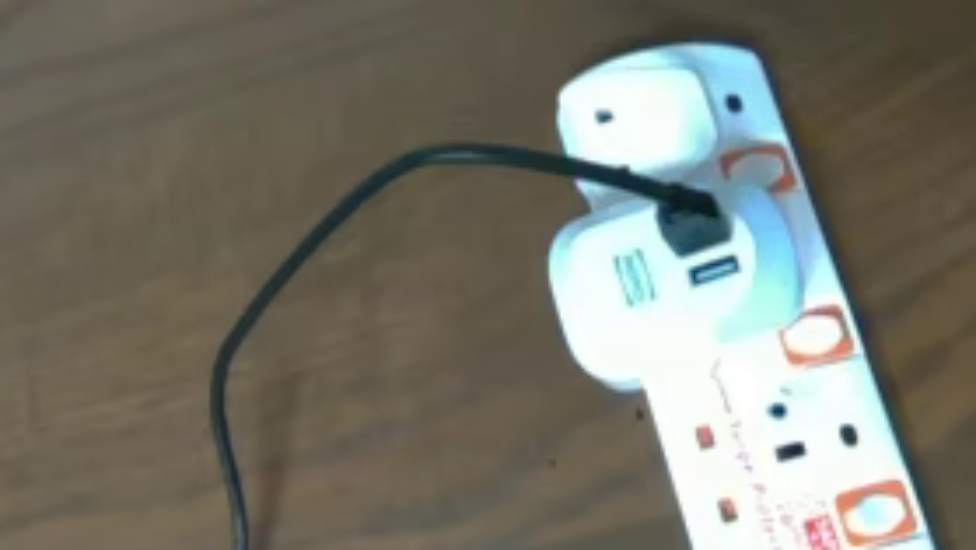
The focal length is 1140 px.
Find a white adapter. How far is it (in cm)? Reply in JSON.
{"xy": [718, 327], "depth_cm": 31.6}
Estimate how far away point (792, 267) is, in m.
0.318
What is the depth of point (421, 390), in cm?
39.5
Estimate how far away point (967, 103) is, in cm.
36.7
